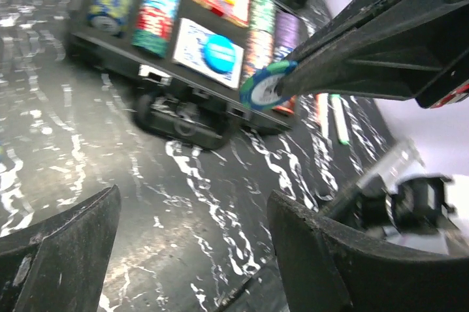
(1) How far is it, along the gripper's heading, from the fingertips to the round blue chip at 219,52 in mm?
Solution: ~244 mm
(2) Lateral shift needed to align the end effector with the round blue chip at 219,52 in mm?
Solution: right by 31 mm
